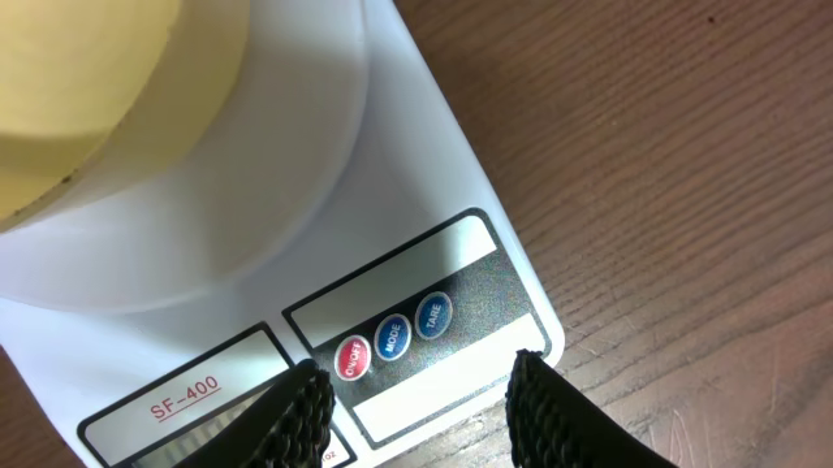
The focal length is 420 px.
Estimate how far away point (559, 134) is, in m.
0.147
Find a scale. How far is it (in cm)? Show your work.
Position in the image: (397, 294)
Endpoints: (59, 434), (481, 170)
Span in the image = sqrt((481 - 59)^2 + (434 - 170)^2) = 498 px
True span: about 15.2 cm
Distance from the camera = focal length * true span / span in the image = 420 * 15.2 / 498 = 12.8 cm
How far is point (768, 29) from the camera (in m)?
0.147
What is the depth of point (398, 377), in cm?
13.4
